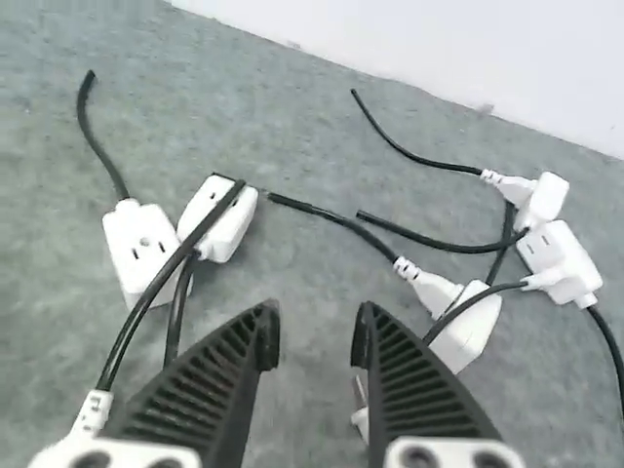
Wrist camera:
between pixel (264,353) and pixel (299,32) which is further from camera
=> pixel (299,32)
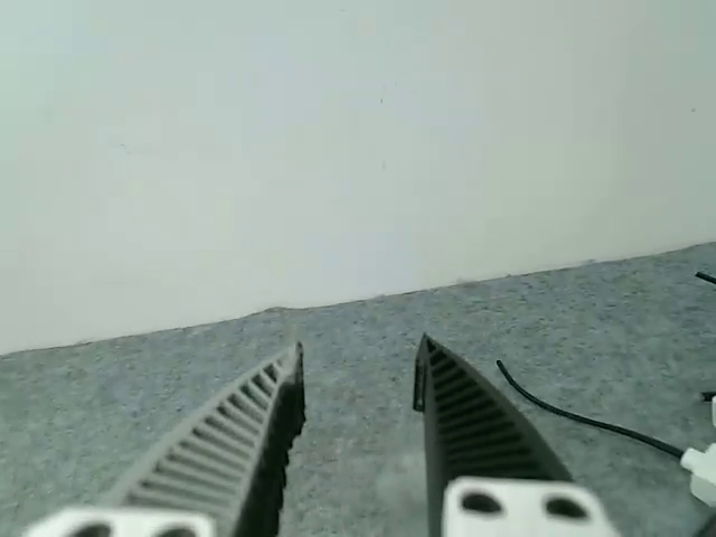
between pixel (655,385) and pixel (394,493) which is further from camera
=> pixel (655,385)
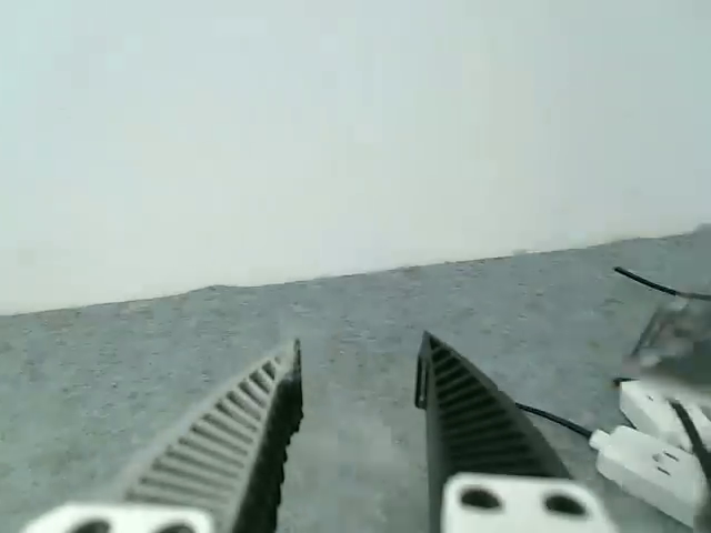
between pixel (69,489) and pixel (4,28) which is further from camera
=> pixel (4,28)
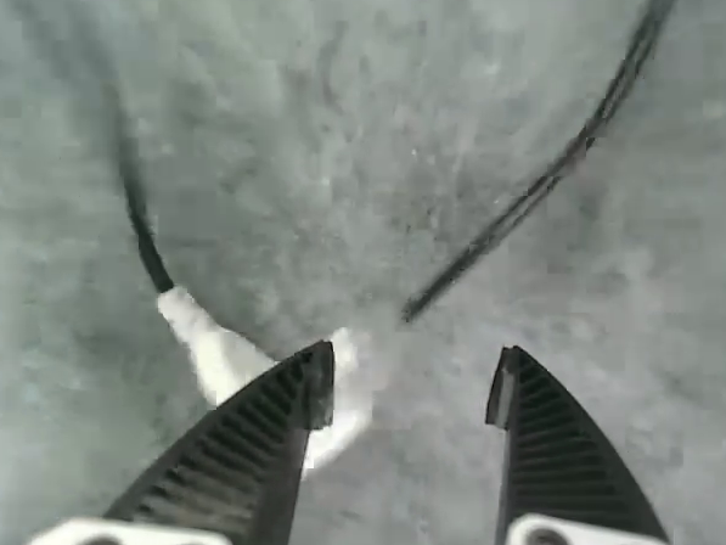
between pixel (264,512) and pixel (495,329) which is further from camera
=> pixel (495,329)
